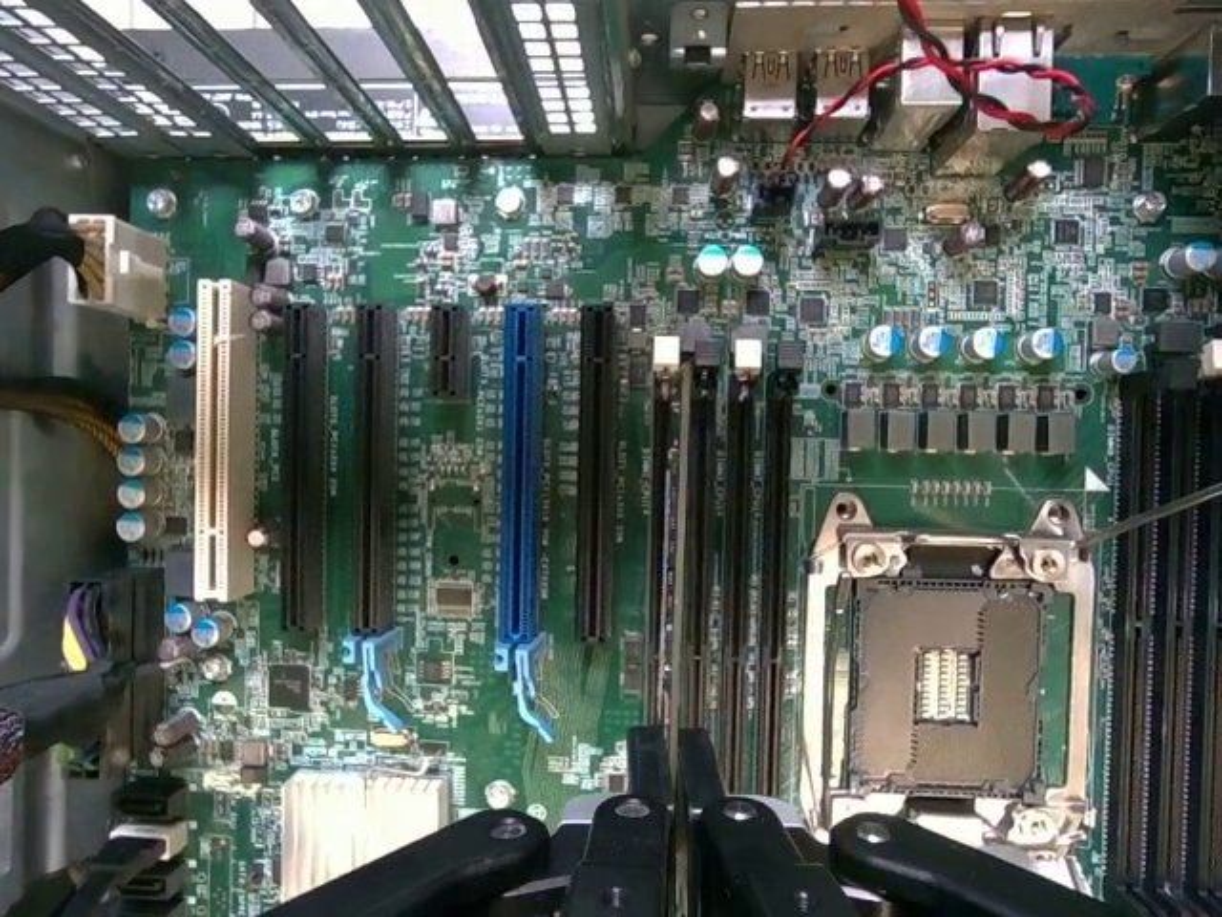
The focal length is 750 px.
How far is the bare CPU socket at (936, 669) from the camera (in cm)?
20.3
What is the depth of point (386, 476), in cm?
20.9
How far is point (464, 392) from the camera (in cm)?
20.7
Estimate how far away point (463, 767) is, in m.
0.212
